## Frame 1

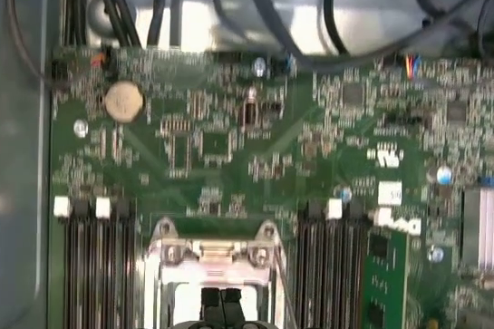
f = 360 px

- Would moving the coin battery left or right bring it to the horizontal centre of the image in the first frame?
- Right
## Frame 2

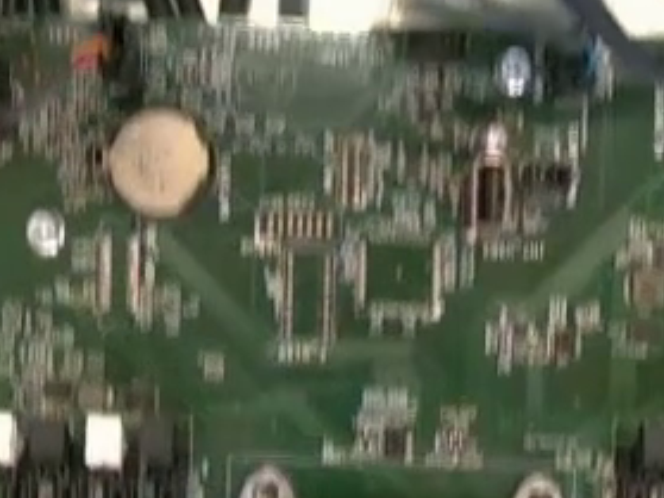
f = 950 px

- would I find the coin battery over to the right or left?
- Left
